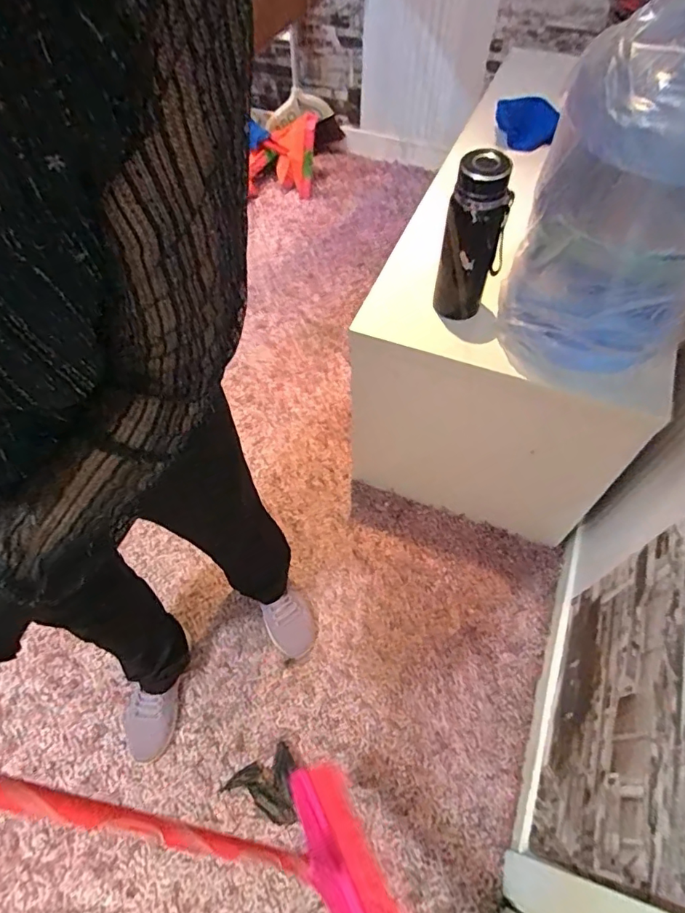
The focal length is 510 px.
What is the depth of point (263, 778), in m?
0.911
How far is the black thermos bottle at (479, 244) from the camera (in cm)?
76.0
